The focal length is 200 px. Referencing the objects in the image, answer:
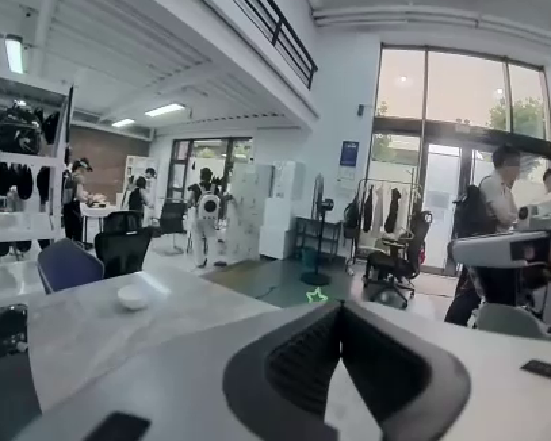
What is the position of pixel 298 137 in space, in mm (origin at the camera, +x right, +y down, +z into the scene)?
(389, -1599, 3742)

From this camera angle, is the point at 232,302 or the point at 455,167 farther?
the point at 455,167

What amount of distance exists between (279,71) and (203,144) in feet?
11.908

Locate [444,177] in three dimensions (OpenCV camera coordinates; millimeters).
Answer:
(2877, -721, 2672)

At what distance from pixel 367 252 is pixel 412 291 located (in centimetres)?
126.3

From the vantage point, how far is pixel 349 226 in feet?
10.400

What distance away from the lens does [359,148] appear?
317.9 cm

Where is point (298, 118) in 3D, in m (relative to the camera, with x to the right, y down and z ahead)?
(0.317, -1.699, 3.166)

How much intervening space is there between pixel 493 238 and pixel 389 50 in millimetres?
4890

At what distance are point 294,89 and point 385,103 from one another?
1.799 metres

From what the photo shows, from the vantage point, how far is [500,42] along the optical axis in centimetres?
138.8

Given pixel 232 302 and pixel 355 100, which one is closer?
pixel 232 302

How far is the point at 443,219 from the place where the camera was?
273.1 cm

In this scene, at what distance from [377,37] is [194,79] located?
3543mm

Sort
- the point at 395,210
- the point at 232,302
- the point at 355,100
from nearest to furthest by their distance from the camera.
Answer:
the point at 232,302
the point at 395,210
the point at 355,100

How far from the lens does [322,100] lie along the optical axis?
11.326 feet

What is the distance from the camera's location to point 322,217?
2.629 m

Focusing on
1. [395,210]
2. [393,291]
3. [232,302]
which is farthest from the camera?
[395,210]

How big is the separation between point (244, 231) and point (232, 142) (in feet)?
7.732

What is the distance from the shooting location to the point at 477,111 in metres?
2.149

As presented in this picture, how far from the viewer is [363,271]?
3.094 m

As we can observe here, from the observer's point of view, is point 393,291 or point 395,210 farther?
point 395,210

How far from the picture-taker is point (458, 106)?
7.667ft
